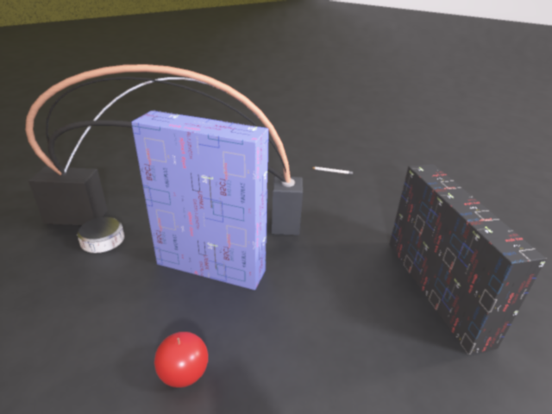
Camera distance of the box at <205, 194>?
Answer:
Approximately 62.9 cm.
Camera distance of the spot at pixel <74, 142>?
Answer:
Approximately 121.4 cm.
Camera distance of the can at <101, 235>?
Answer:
Approximately 77.6 cm.
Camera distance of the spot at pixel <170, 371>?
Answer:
Approximately 51.3 cm.
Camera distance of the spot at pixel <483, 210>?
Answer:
Approximately 61.0 cm.
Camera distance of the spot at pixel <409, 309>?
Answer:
Approximately 68.4 cm.
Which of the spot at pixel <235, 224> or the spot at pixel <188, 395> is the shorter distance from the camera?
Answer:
The spot at pixel <188, 395>.
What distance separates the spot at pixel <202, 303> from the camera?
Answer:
Approximately 68.1 cm.
